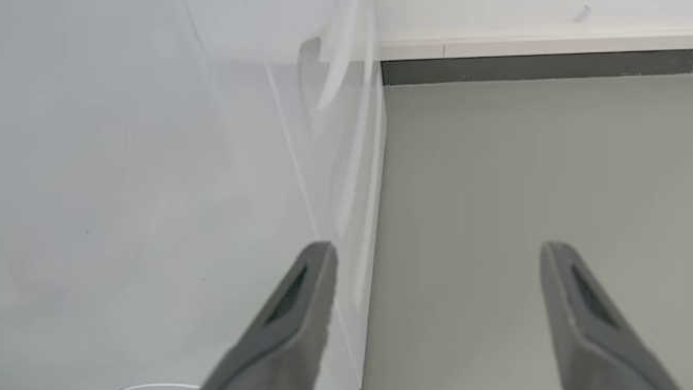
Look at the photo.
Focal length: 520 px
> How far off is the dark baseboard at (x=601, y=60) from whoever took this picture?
76.8 cm
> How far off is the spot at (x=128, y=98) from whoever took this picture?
19.9 cm
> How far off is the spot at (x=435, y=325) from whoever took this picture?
52.7 cm
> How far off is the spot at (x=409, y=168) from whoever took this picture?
71.6 cm
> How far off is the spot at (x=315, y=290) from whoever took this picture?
9.7 cm
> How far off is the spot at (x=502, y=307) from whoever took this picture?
52.7 cm
